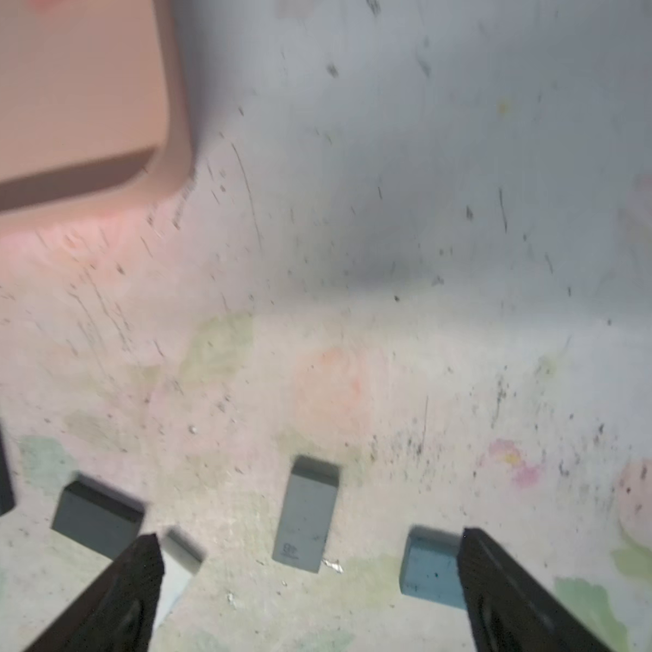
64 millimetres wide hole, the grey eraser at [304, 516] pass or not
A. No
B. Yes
B. Yes
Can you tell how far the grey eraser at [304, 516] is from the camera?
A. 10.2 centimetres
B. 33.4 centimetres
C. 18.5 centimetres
C. 18.5 centimetres
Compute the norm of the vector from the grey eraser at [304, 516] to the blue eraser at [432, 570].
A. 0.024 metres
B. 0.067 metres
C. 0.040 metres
B. 0.067 metres
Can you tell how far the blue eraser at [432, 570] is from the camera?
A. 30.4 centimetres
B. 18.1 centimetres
B. 18.1 centimetres
